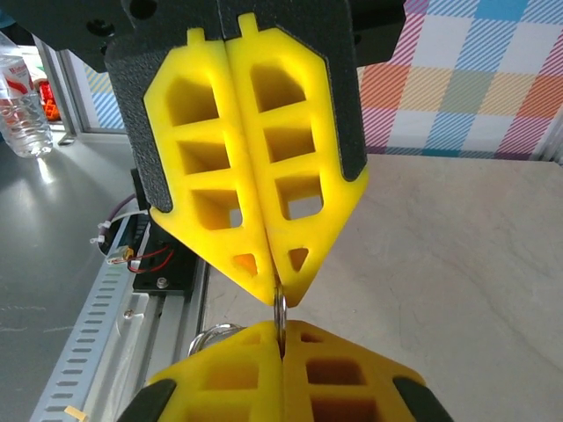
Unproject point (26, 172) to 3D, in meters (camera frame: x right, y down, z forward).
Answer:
(-0.415, -0.066, 0.568)

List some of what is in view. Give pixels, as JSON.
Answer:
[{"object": "keyring", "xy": [280, 312]}]

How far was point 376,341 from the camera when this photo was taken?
0.379 meters

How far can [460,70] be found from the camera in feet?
2.182

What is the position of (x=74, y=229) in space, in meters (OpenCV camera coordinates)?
(-0.282, 0.025, 0.477)

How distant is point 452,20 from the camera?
1.991 ft

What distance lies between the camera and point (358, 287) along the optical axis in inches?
17.15

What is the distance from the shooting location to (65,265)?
1.407ft

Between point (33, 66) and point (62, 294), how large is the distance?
60.6cm

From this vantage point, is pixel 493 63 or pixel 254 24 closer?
pixel 254 24

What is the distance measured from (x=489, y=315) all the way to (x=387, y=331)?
13.6 centimetres

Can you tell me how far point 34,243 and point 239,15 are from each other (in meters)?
0.499

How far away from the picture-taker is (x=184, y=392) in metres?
0.060

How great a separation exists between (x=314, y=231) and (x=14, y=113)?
2.159 ft

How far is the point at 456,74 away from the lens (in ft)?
2.194

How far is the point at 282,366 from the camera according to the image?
6.8 cm

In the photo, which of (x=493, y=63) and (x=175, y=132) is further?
(x=493, y=63)

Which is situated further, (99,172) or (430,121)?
(430,121)
